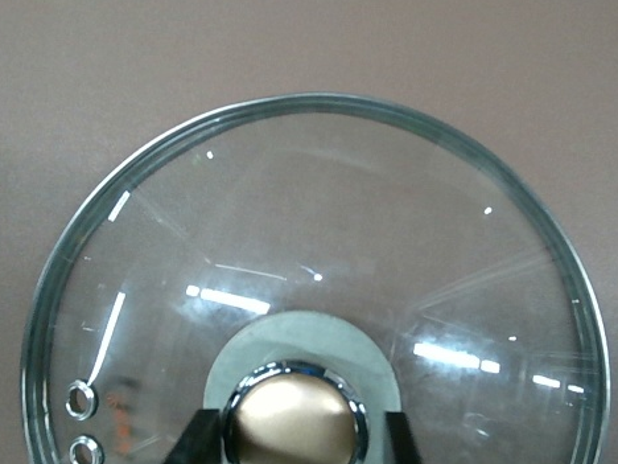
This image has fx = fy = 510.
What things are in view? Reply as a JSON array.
["glass lid", "gold-coloured knob", "metal-ringed holes", "gripper fingers", "plain brownish surface"]
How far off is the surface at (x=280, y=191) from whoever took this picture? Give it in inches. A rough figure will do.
about 9 inches
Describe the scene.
A clear glass lid with a metal rim and a gold-coloured knob is in front of a plain brownish surface. Bright lights are reflected in the glass, and two small metal-ringed holes are near its left edge. Dark gripper fingers show at the bottom of the photo, on either side of the knob.
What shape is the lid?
The lid is round.
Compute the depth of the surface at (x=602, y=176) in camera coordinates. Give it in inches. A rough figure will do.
about 8 inches
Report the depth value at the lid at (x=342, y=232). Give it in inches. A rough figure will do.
about 8 inches
